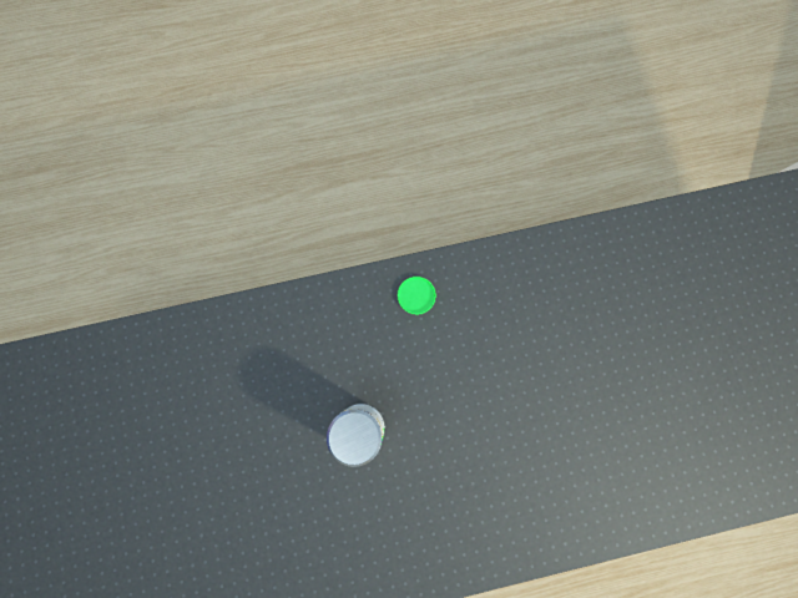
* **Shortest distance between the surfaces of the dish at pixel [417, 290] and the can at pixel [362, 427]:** 161 mm
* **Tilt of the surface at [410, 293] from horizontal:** 0°
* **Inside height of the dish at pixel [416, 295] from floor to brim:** 7 mm
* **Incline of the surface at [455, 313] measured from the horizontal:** 0°
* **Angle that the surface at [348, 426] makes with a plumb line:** 90°
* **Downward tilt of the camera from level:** 80°
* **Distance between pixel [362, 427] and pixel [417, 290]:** 246 mm
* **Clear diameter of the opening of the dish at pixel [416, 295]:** 59 mm
